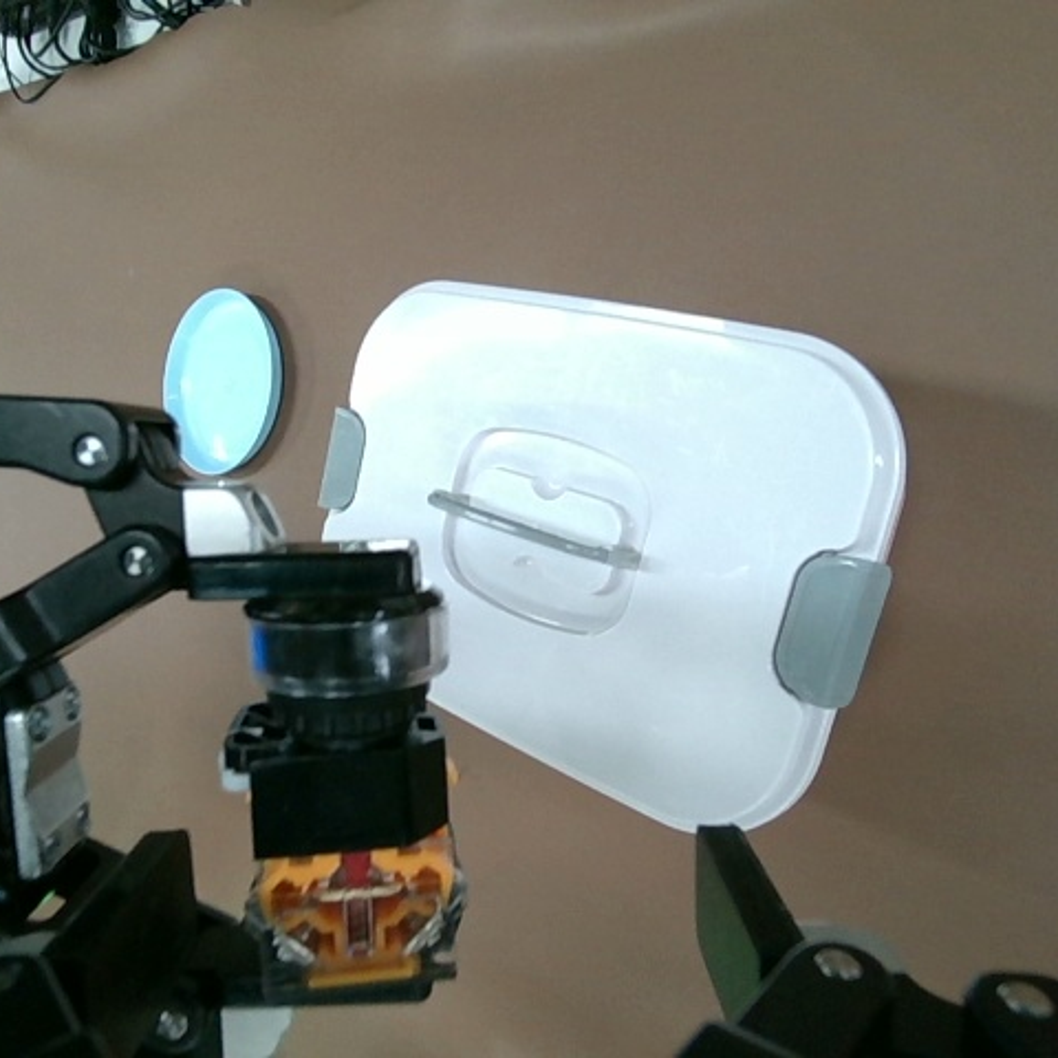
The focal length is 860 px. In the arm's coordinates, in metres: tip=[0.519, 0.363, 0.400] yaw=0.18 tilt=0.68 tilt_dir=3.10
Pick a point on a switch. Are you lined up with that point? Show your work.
Switch: pixel (344, 739)
Going straight down, the gripper lands at: (445, 843)
Gap right in the picture ≈ 0.004 m
Gap up in the picture ≈ 0.026 m
Picture right, in the arm's axes = (cos(yaw), sin(yaw)) = (cos(0.18), sin(0.18)) = (0.984, 0.179)
Picture up, in the arm's axes = (-sin(yaw), cos(yaw)) = (-0.179, 0.984)
Move = gap right × picture right + gap up × picture up = 0.004 × (0.984, 0.179) + 0.026 × (-0.179, 0.984) = (-0.001, 0.026) m
New position = tip + move = (0.519, 0.363) + (-0.001, 0.026) = (0.518, 0.389) m
Distance to move = √((-0.001)² + 0.026²) = 0.026 m
Lined up (within 0.02 m)? 0.026 ≥ 0.02, so no
